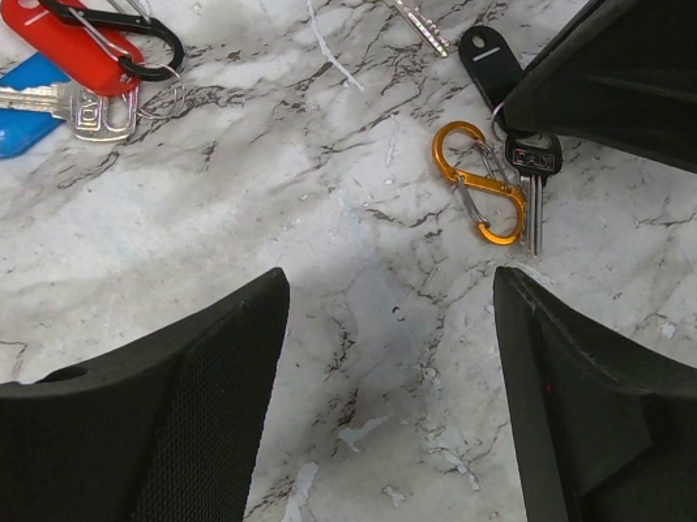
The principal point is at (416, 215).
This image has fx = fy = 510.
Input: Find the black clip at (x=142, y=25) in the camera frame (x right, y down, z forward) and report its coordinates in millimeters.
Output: (-93, -65, 173)
